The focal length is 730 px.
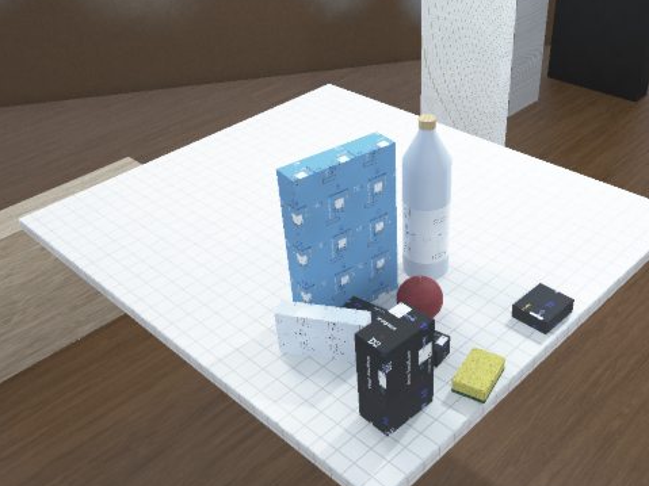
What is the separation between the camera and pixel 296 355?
1.223m

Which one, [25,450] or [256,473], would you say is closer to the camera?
[256,473]

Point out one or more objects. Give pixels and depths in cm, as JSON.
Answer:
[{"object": "box", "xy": [394, 367], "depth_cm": 99.9}, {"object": "bottle", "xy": [426, 202], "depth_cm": 126.2}]

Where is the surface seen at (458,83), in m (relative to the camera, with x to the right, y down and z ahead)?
(0.519, -0.619, 2.826)

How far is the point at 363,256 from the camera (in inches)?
49.45

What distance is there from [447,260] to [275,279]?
1.076 feet

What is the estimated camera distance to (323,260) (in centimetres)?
120.5

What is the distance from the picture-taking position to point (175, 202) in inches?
65.31

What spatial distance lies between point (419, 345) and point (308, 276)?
0.259 meters

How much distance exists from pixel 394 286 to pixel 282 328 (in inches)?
9.89

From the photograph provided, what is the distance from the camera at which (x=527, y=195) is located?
157.9 cm

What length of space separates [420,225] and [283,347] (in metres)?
0.322

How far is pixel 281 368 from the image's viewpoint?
3.936ft

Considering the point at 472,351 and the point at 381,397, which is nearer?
the point at 381,397

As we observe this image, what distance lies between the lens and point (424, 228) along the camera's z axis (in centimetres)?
129.3

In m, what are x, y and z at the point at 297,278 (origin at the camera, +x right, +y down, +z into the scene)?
(-0.045, 0.059, 1.223)

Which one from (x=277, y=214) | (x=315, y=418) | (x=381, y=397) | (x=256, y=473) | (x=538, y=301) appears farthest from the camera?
(x=256, y=473)

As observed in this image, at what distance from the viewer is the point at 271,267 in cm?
143.2
